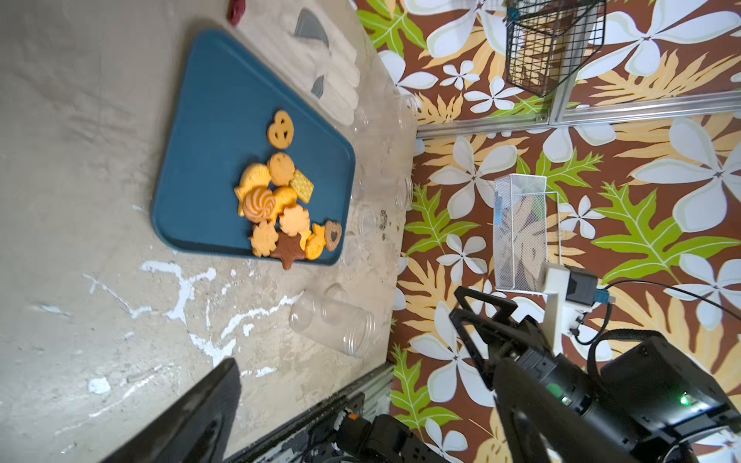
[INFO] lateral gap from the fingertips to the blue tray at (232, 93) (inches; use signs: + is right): -6.1
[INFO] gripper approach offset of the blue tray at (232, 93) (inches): 10.5
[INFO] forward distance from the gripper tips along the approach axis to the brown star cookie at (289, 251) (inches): 9.8
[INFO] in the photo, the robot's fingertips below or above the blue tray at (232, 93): below
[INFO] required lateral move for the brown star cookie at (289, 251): left
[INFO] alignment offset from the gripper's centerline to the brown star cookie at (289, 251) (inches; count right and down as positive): (-4.3, 4.0)
